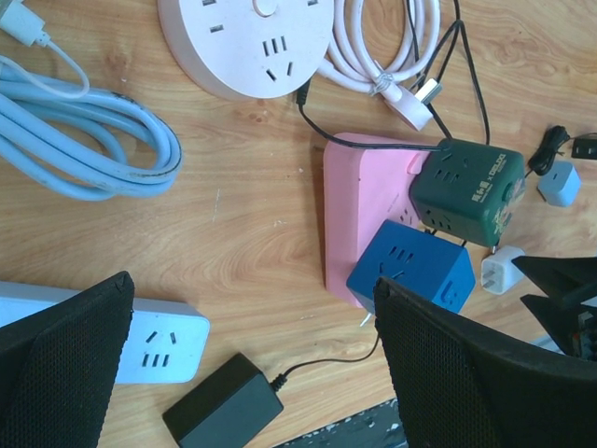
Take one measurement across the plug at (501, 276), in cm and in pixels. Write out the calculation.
Real size ~ 5.5 cm
Opposite edges: (501, 294), (503, 247)
Size in pixels = sqrt((503 - 501)**2 + (294 - 247)**2) = 47 px
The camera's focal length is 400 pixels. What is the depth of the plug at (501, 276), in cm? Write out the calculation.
Depth = focal length * real size / size in pixels = 400 * 5.5 / 47 = 46.8 cm
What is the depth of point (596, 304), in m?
0.383
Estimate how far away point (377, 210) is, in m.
0.283
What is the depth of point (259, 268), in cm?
29.2
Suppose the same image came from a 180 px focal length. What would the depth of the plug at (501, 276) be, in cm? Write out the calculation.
Depth = focal length * real size / size in pixels = 180 * 5.5 / 47 = 21.1 cm
